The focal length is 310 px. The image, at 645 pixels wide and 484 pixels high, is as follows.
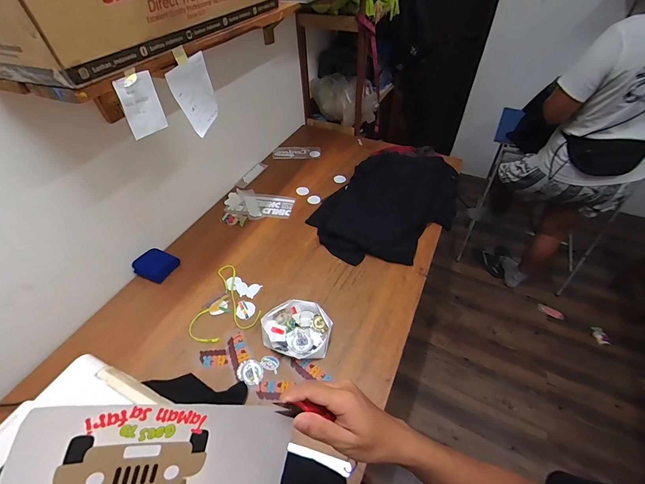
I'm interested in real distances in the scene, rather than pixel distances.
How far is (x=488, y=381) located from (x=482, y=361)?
10.0 cm

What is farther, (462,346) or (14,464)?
(462,346)

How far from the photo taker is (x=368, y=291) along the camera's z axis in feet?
3.301

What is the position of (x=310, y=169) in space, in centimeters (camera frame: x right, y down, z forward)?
(-6.1, -35.6, 151.3)

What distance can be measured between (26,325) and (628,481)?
2.373 metres

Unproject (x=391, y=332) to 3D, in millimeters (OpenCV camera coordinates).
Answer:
(204, 269, 908)

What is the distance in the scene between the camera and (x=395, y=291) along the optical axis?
1.020m

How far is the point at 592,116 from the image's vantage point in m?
1.252

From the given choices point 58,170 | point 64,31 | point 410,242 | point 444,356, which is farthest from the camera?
point 444,356

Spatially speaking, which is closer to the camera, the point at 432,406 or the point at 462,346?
the point at 432,406

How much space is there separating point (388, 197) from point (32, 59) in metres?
1.019

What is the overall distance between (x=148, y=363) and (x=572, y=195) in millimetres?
1721

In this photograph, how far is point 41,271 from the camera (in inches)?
33.63

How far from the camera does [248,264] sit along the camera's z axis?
1080 mm

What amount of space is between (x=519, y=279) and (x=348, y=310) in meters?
1.515

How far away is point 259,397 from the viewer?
79.3cm

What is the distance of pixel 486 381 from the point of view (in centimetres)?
158.6

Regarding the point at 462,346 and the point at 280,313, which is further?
the point at 462,346

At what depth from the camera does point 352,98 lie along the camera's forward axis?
1560 mm

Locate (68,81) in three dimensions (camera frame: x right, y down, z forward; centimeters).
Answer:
(-39.7, -25.0, 47.8)

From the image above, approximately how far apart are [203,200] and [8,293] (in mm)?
664

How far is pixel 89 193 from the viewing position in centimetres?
91.5

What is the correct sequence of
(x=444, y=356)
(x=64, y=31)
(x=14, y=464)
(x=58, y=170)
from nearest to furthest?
(x=14, y=464), (x=64, y=31), (x=58, y=170), (x=444, y=356)
